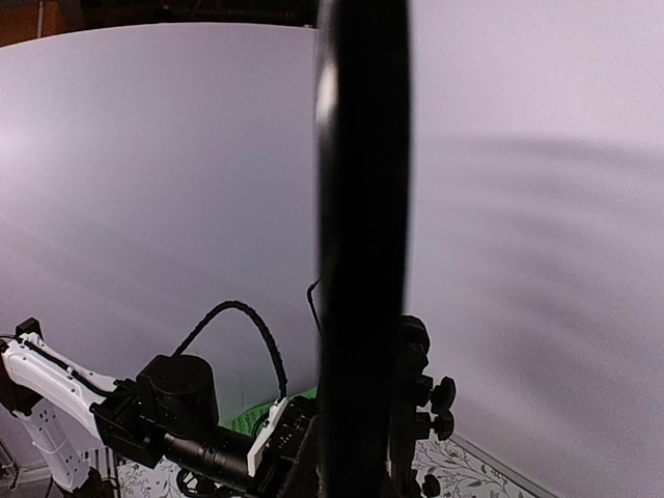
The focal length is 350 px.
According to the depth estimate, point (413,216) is 724 mm from the camera.
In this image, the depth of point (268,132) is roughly 744 mm.
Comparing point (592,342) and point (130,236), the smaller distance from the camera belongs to point (592,342).
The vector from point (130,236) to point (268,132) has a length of 369 mm.
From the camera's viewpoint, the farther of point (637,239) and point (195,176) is point (195,176).
